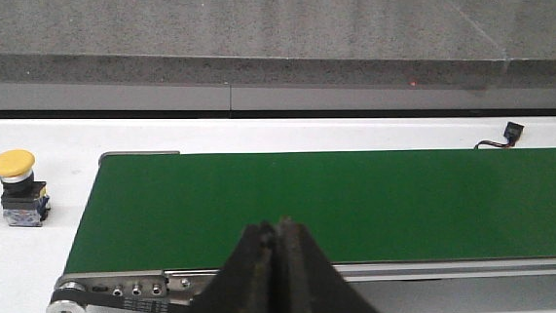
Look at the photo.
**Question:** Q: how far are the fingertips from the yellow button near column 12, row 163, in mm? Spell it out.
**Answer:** Four hundred twenty-five millimetres.

